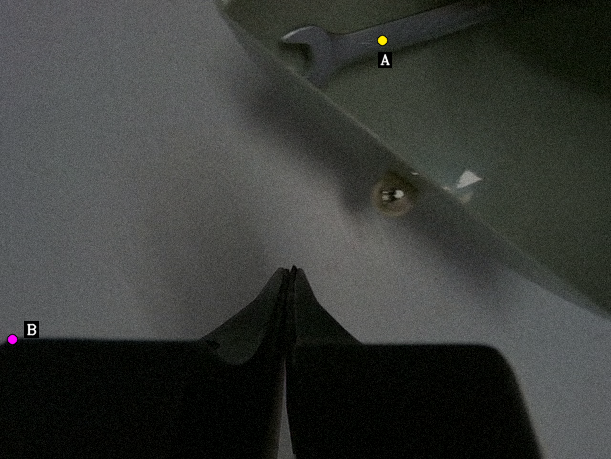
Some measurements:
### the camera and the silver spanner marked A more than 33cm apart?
No.

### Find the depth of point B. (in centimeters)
It's 24cm away.

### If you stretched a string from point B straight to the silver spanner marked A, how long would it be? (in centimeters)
Best guess: 30cm.

